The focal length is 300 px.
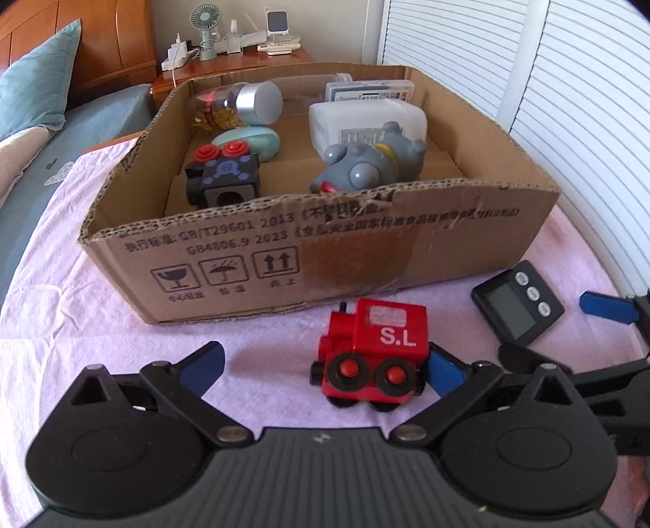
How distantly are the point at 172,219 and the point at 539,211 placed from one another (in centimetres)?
18.5

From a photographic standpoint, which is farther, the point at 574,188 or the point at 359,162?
the point at 574,188

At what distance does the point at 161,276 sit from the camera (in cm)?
12.6

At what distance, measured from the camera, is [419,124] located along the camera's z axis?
0.679ft

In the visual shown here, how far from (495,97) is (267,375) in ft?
2.361

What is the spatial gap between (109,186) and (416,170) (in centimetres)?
18.6

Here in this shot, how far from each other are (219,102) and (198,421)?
0.255 m

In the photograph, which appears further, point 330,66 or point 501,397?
point 330,66

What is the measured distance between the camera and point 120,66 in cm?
64.8

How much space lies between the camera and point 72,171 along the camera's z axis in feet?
0.888

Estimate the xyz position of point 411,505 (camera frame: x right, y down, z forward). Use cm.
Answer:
(1.5, 3.9, 3.9)

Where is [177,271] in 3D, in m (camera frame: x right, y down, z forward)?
(-0.064, -0.001, 0.126)

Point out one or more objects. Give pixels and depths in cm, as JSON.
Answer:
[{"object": "jar", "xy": [235, 106], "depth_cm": 22.2}, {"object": "cardboard box", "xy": [325, 260], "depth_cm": 13.9}, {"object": "nightstand", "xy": [231, 60], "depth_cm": 72.2}, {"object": "red toy train", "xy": [375, 351], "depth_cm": 11.6}, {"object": "white bottle", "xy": [366, 117], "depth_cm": 20.4}, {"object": "grey toy", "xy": [366, 162], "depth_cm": 17.0}]

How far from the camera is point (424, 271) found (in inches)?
6.41

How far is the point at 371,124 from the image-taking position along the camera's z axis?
20.2 centimetres

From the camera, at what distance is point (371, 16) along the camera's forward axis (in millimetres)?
860

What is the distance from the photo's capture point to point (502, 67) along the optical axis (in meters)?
0.454

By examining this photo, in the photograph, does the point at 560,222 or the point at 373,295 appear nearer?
the point at 373,295
